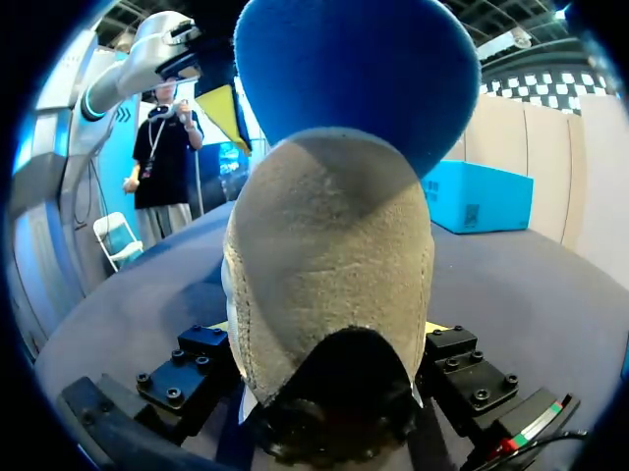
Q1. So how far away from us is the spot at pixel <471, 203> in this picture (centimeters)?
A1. 32.9 cm

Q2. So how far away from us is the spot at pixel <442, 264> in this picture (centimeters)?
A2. 24.3 cm

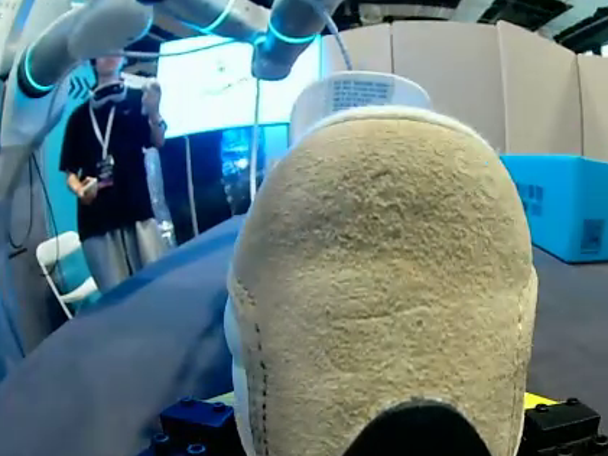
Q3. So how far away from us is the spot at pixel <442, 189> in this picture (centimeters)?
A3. 6.0 cm

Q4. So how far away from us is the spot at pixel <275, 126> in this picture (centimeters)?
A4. 187.7 cm

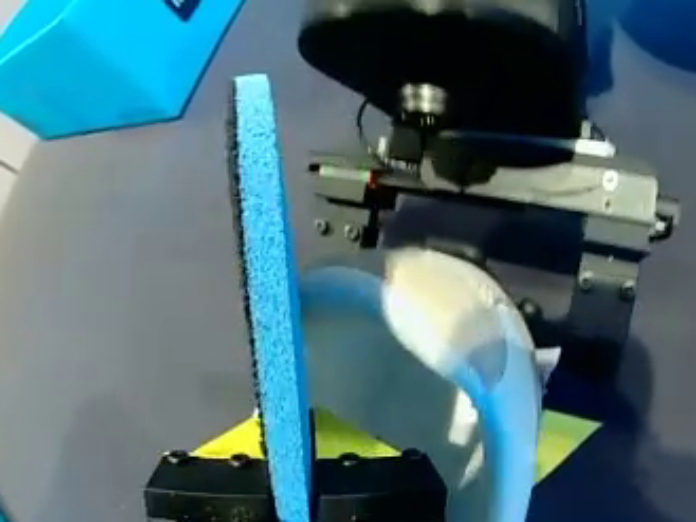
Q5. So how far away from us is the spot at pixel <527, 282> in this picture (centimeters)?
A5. 19.6 cm

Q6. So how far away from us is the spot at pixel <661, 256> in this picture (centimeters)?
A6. 17.2 cm

